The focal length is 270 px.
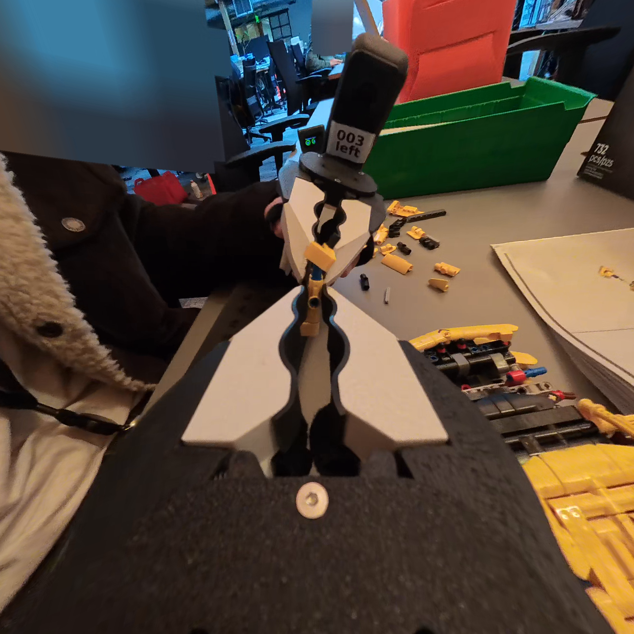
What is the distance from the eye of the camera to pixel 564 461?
0.367ft

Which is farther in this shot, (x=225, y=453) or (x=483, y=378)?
(x=483, y=378)

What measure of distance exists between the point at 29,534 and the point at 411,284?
38.7 cm

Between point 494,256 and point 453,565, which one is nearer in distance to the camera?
point 453,565

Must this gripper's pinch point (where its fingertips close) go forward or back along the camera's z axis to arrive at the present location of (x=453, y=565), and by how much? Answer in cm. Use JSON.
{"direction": "back", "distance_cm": 11.0}

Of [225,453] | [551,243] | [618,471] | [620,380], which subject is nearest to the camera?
[225,453]

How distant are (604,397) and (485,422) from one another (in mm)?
202

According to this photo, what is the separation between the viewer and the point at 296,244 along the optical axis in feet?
0.54

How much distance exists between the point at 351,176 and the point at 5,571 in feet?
1.27

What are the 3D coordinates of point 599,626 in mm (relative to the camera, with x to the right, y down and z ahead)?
(42, 46, 39)

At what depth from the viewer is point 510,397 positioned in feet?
0.53

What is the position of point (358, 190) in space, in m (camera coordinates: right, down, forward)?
(0.034, -0.105, 0.221)

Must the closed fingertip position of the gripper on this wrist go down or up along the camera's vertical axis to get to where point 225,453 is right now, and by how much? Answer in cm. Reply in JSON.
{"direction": "down", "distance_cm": 4.7}

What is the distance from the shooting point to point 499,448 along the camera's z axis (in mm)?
62

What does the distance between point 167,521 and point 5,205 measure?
23.5 centimetres

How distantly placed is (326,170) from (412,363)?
0.20 m

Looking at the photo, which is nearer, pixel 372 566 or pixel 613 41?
pixel 372 566

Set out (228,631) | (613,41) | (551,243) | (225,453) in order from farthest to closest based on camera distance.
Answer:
(613,41)
(551,243)
(225,453)
(228,631)

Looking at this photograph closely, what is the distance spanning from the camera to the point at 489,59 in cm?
72.6

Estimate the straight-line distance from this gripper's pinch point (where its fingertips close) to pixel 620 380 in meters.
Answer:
0.20

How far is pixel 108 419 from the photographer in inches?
9.86

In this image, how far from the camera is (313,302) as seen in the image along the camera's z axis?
14.2 centimetres

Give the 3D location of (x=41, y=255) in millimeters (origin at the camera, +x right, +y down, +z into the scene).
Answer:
(-190, -43, 183)

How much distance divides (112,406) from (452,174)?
544mm

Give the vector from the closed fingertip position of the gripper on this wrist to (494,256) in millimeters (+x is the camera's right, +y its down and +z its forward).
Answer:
(209, -56, 161)

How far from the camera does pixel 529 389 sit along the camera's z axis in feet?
0.57

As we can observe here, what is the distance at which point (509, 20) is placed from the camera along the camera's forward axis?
2.230 ft
